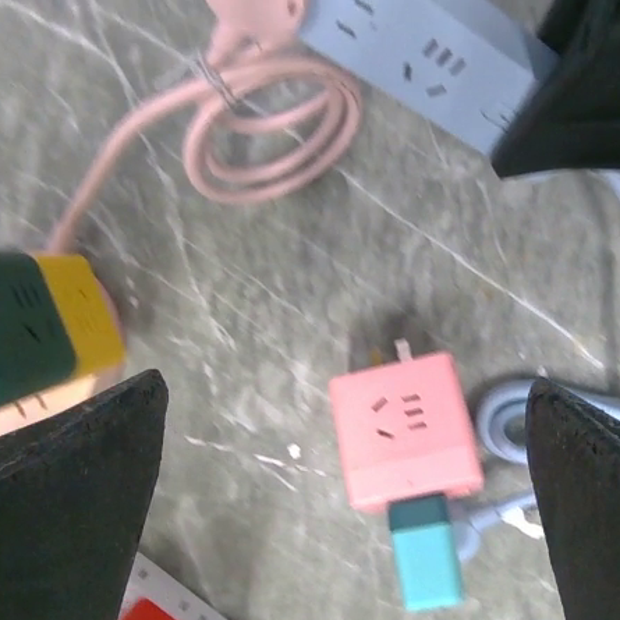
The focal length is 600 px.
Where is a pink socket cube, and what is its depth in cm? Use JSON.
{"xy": [399, 403], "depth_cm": 26.9}
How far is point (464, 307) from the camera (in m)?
0.324
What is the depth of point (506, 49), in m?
0.220
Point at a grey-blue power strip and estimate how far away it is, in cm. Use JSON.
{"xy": [422, 39], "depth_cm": 21.7}
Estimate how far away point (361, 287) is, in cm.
32.6
